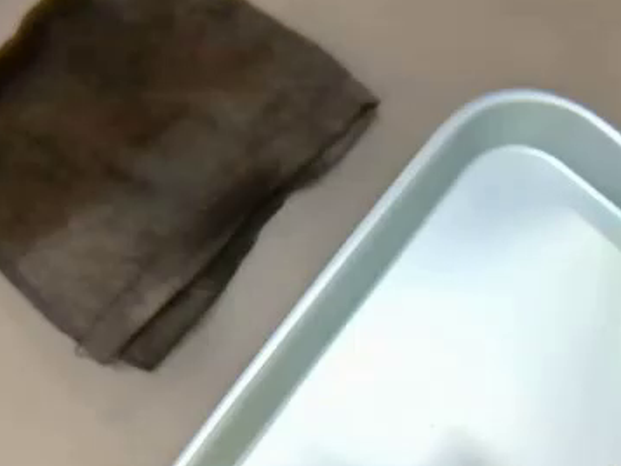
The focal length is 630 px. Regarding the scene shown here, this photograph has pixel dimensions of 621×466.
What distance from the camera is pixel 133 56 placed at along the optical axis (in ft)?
0.907

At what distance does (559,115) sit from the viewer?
0.253 metres

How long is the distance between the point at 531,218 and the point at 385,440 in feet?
0.371

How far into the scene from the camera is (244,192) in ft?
0.827

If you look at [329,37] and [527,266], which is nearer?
[527,266]

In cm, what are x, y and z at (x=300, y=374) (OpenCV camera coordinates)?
(-0.5, 5.4, 23.8)

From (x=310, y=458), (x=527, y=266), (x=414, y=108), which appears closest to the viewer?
(x=310, y=458)

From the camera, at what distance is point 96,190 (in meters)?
0.254

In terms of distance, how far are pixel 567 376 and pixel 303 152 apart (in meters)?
0.143

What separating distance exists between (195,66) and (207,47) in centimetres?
1.1

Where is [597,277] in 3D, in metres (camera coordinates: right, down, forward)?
(0.124, 0.017, 0.255)

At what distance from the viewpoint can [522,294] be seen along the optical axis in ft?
0.828

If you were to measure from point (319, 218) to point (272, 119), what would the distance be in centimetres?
4.6

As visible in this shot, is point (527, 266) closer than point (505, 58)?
Yes

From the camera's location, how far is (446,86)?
11.11 inches

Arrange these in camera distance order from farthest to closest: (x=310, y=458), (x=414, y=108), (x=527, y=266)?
(x=414, y=108) → (x=527, y=266) → (x=310, y=458)

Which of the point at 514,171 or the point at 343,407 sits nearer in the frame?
the point at 343,407

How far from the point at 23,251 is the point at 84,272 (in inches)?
1.25

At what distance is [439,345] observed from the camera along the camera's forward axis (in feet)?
0.809

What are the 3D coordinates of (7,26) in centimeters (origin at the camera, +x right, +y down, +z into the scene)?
(-16.0, -11.0, 29.6)

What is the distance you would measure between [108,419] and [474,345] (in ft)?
0.497

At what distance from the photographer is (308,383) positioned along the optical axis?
0.241 meters

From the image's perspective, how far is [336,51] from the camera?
0.287 metres
